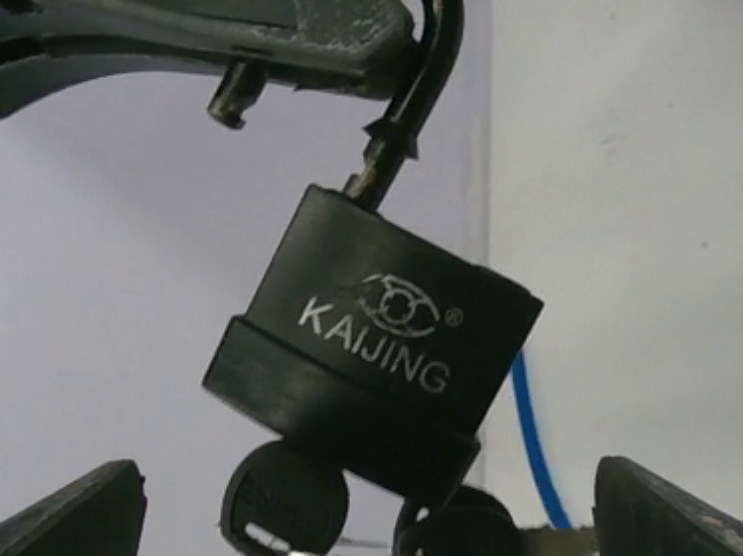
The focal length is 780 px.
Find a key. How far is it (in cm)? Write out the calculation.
Position in the image: (285, 507)
Edges: (231, 482), (339, 538)
Size in pixels = √((339 − 231)² + (538 − 482)²) = 122 px
Actual size ≈ 2.6 cm
Distance = focal length × actual size ÷ size in pixels = 780 × 2.6 ÷ 122 = 16.6 cm
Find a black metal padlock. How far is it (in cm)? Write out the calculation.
Position in the image: (374, 344)
Edges: (258, 290), (487, 406)
Size in pixels = √((487 − 258)² + (406 − 290)²) = 257 px
Actual size ≈ 5.1 cm
Distance = focal length × actual size ÷ size in pixels = 780 × 5.1 ÷ 257 = 15.5 cm
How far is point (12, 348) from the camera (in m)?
0.664
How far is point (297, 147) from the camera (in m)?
0.758
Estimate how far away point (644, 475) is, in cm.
12.6
